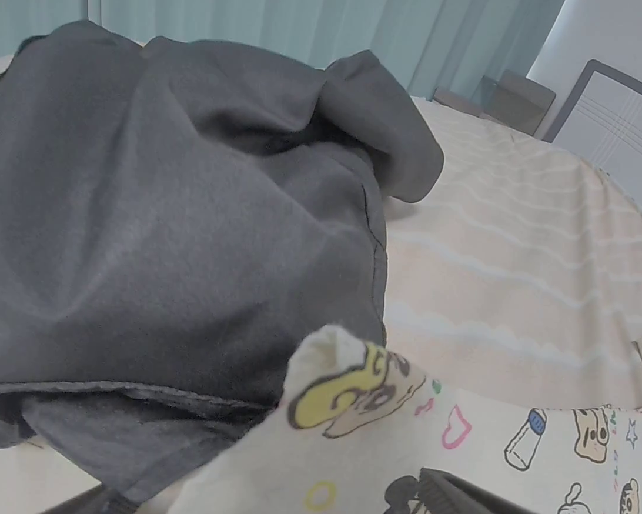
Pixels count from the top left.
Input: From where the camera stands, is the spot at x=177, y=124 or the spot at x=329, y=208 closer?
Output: the spot at x=177, y=124
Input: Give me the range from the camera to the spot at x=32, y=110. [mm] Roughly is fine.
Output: 68 mm
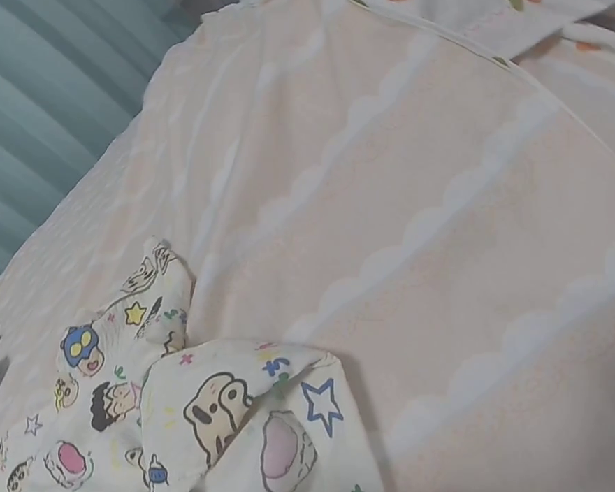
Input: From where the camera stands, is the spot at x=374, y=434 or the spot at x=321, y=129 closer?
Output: the spot at x=374, y=434
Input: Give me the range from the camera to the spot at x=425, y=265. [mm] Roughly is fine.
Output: 188 mm
